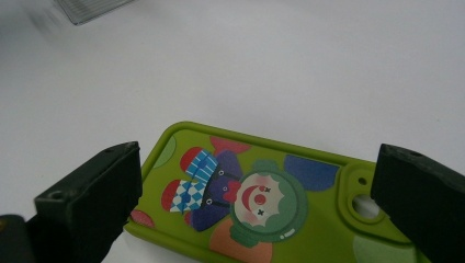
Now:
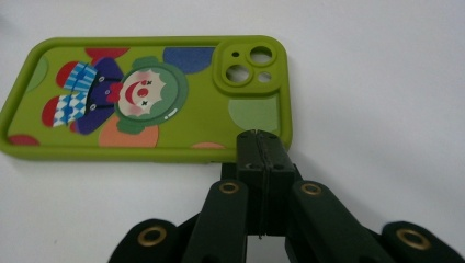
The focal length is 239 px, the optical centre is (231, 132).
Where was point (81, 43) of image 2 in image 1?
[208, 131]
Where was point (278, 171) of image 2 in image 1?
out of view
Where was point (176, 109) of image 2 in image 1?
[293, 229]
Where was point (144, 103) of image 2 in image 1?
[260, 212]
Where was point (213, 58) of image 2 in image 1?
[338, 181]
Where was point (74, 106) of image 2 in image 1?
[191, 195]
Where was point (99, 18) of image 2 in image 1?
[221, 104]
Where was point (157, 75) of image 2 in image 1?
[276, 183]
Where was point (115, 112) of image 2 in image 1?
[230, 214]
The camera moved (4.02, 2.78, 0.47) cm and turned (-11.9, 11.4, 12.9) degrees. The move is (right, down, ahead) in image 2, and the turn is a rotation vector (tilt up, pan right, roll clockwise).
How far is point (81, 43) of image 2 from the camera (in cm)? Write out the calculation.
In image 1: (208, 131)
Lens distortion: small
Corrected for the turn = (208, 131) rotated by (11.9, -11.4, -12.9) degrees = (152, 91)
Shift in x = 152 − 81 = 71 px
Pixels from centre = 152 − 231 = -79 px
Depth = (focal length × move right − pixels from centre × move ahead) / shift = (239 × 4.02 − (-79) × 0.47) / 71 = (960.78 − (-37.13)) / 71 = 997.91 / 71 = 14.1 cm
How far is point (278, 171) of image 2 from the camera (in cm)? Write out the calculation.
In image 1: out of view, so can't triangulate
Depth by eye ≈ 6.9 cm
